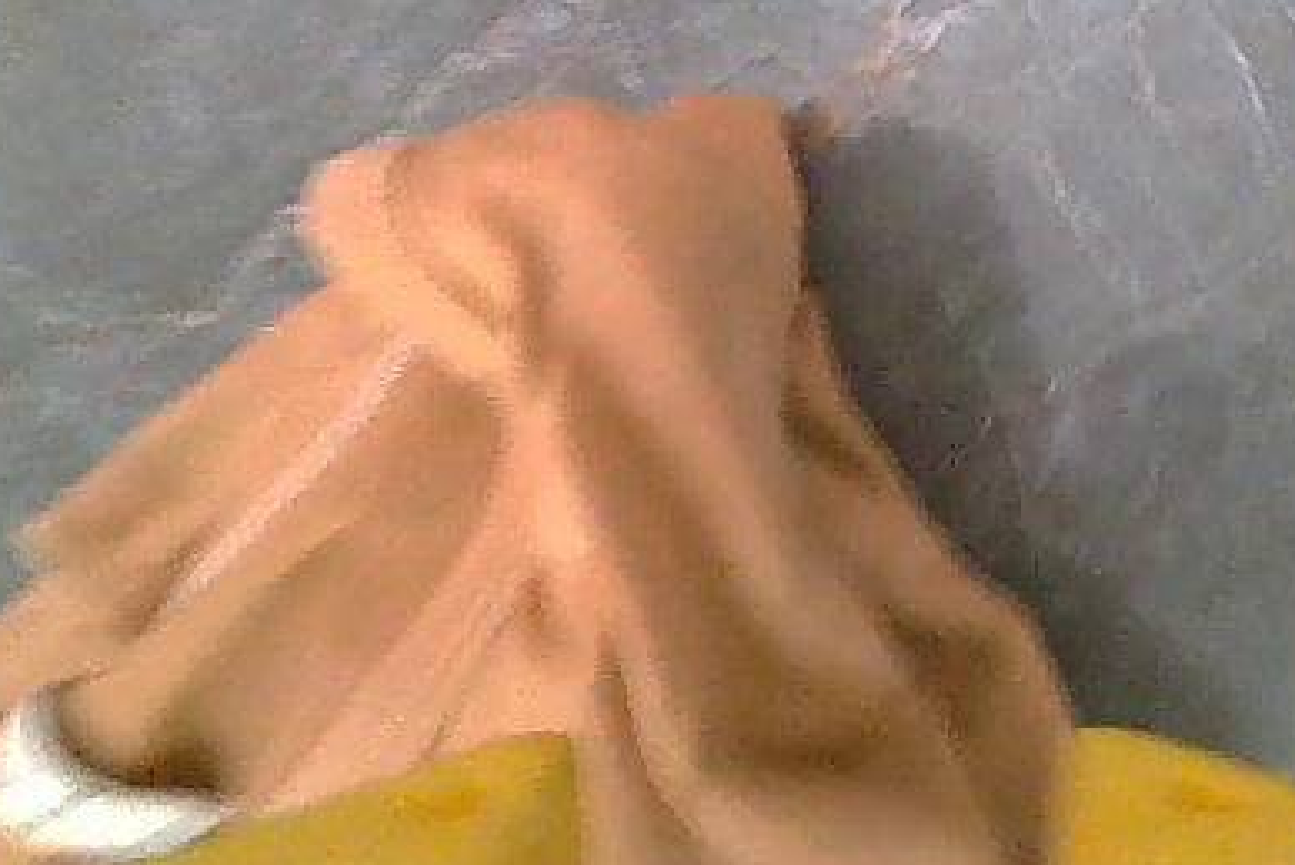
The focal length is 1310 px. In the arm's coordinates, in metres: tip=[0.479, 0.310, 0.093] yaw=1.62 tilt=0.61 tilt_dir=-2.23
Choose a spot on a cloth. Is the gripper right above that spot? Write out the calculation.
Cloth: at (552, 475)
Spot straight below the gripper: (1096, 561)
Error right in the image: about -0.036 m
Error up in the image: about 0.017 m
Image right, in the arm's axes = (cos(yaw), sin(yaw)) = (cos(1.62), sin(1.62)) = (-0.049, 0.999)
Image up, in the arm's axes = (-sin(yaw), cos(yaw)) = (-0.999, -0.049)
Move = error right * image right + error up * image up = -0.036 * (-0.049, 0.999) + 0.017 * (-0.999, -0.049) = (-0.015, -0.037) m
Goal = tip + move = (0.479, 0.310) + (-0.015, -0.037) = (0.464, 0.273) m
Length of the move = sqrt((-0.015)^2 + (-0.037)^2) = 0.040 m
Lined up (within 0.02 m)? 0.040 >= 0.02, so no
